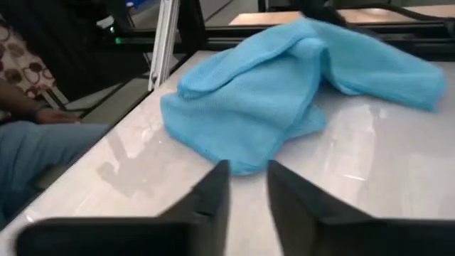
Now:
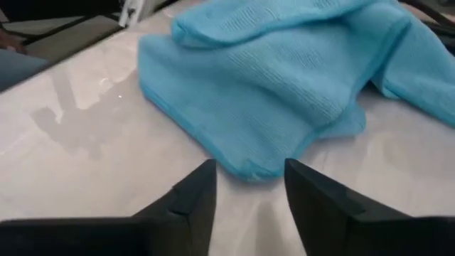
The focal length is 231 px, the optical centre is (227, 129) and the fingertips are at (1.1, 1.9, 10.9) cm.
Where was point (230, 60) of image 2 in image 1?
[216, 100]
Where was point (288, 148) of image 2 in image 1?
[266, 149]
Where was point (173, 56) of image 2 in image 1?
[182, 105]
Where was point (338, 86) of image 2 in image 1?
[292, 98]
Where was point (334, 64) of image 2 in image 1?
[287, 84]
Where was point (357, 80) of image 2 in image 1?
[309, 90]
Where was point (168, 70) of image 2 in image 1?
[181, 115]
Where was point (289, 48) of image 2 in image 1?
[252, 82]
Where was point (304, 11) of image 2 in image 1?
[258, 56]
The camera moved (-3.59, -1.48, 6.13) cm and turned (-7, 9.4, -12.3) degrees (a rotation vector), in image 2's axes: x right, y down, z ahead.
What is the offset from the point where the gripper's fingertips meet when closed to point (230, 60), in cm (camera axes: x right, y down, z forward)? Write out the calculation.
In image 1: (216, 100)
Lens distortion: small
Without the rotation = (216, 100) rotated by (7, -9.4, 12.3) degrees = (187, 64)
Disparity in x = 187 − 230 = -43 px
Pixels from centre = 187 − 227 = -40 px
Depth = (focal length × move right − pixels from centre × move ahead) ÷ disparity = (231 × (-3.59) − (-40) × 6.13) ÷ (-43) = (-829.29 − (-245.2)) ÷ (-43) = -584.09 ÷ (-43) = 13.6 cm
Right of the camera = (x − centre x) × depth ÷ focal length = (230 − 227) × 13.6 ÷ 231 = 0.2 cm
Down from the camera = (y − centre y) × depth ÷ focal length = (60 − 129) × 13.6 ÷ 231 = -4.1 cm
Offset = (right, down, depth) − fingertips = (0.2, -4.1, 13.6) − (1.1, 1.9, 10.9) = (-0.9, -6.0, 2.7) cm
Would the fingertips close on that exact spot? no
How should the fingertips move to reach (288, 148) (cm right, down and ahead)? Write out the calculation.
In image 1: (266, 149)
Lens distortion: small
Without the rotation = (266, 149) rotated by (7, -9.4, 12.3) degrees = (226, 124)
Disparity in x = 226 − 288 = -62 px
Pixels from centre = 226 − 227 = -1 px
Depth = (focal length × move right − pixels from centre × move ahead) ÷ disparity = (231 × (-3.59) − (-1) × 6.13) ÷ (-62) = (-829.29 − (-6.13)) ÷ (-62) = -823.16 ÷ (-62) = 13.3 cm
Right of the camera = (x − centre x) × depth ÷ focal length = (288 − 227) × 13.3 ÷ 231 = 3.5 cm
Down from the camera = (y − centre y) × depth ÷ focal length = (148 − 129) × 13.3 ÷ 231 = 1.1 cm
Offset = (right, down, depth) − fingertips = (3.5, 1.1, 13.3) − (1.1, 1.9, 10.9) = (2.4, -0.8, 2.4) cm
Would the fingertips close on that exact spot? no
